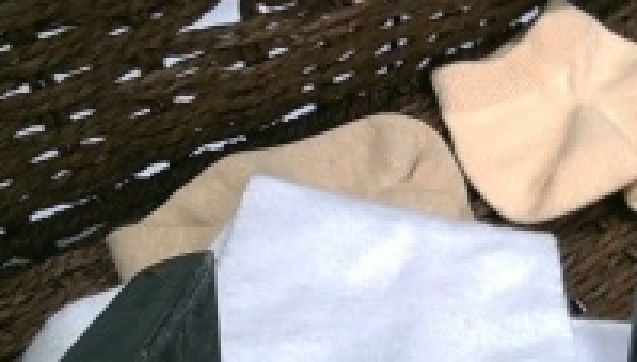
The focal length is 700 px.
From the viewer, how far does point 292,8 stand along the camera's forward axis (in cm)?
20.0

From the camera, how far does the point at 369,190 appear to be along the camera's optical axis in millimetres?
211

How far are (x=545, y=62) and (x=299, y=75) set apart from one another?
89mm

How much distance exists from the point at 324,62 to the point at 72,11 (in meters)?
0.075

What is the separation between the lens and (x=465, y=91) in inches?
9.30

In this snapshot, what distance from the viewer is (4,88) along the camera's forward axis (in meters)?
0.174

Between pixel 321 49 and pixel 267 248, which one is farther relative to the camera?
pixel 321 49

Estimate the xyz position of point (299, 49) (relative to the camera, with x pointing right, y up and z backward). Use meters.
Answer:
(-0.005, 0.037, -0.207)

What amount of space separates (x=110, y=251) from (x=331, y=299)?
0.076 m

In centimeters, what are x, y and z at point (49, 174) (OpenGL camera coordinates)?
(-7.4, 0.1, -19.8)

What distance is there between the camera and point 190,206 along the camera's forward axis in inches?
8.05

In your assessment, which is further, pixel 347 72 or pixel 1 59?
pixel 347 72

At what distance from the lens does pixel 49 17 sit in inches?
6.64

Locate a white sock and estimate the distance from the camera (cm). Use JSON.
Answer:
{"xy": [395, 357], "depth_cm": 13.1}

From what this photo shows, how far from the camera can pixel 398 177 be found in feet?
0.700

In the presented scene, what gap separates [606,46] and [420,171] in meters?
0.090

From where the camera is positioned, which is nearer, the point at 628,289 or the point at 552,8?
the point at 628,289

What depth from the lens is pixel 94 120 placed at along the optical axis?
0.627 feet
